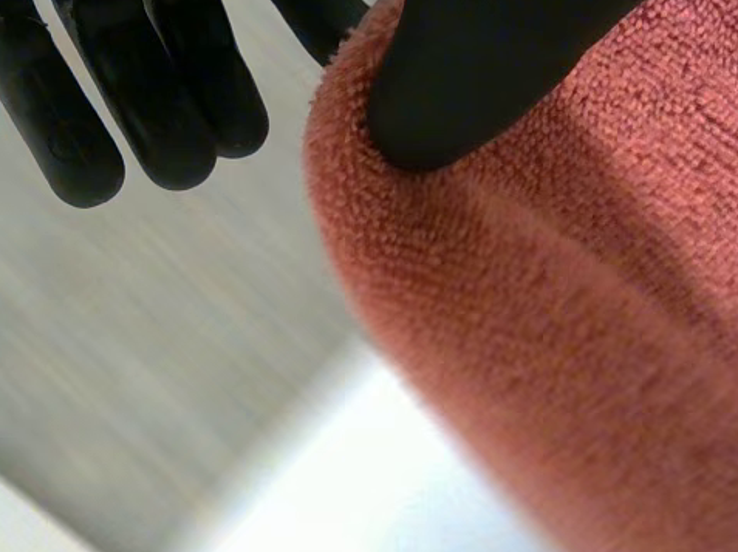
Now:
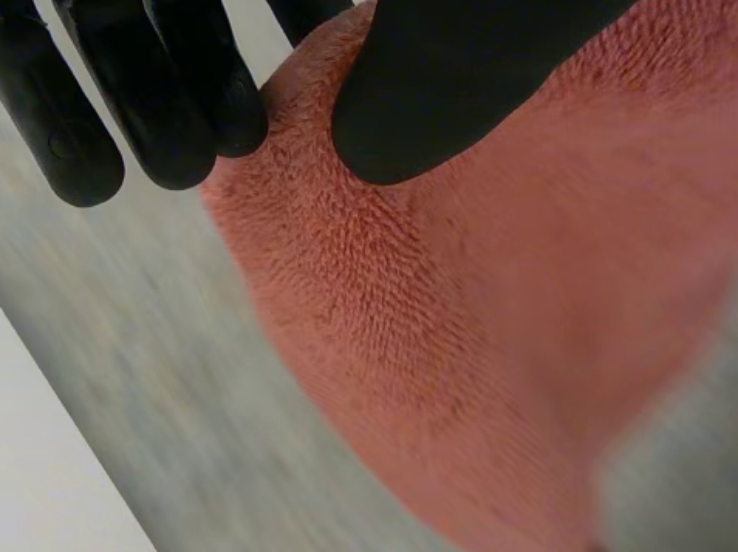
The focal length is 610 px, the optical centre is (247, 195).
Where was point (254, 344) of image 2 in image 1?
out of view
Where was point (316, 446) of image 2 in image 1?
[33, 275]
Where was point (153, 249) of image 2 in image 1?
out of view
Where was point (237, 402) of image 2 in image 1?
out of view
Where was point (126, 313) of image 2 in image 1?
out of view
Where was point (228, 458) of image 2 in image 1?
out of view
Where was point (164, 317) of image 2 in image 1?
out of view
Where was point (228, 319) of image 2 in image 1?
out of view
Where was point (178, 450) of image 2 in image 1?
out of view
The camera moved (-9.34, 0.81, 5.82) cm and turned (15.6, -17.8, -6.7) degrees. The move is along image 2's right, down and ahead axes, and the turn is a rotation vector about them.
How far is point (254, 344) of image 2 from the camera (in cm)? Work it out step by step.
In image 1: out of view, so can't triangulate
Depth by eye: about 51.2 cm
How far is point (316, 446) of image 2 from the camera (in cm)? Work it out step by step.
In image 1: (33, 275)
Lens distortion: small
With the camera's turn undone = (33, 275) rotated by (-15.6, 17.8, 6.7) degrees = (206, 429)
Parallax in x = 206 - 316 = -110 px
Pixels from centre = 206 - 247 = -41 px
Depth = (focal length * move right - pixels from centre * move ahead) / parallax = (610 * (-9.34) - (-41) * 5.82) / (-110) = (-5697.4 - (-238.62)) / (-110) = -5458.78 / (-110) = 49.6 cm
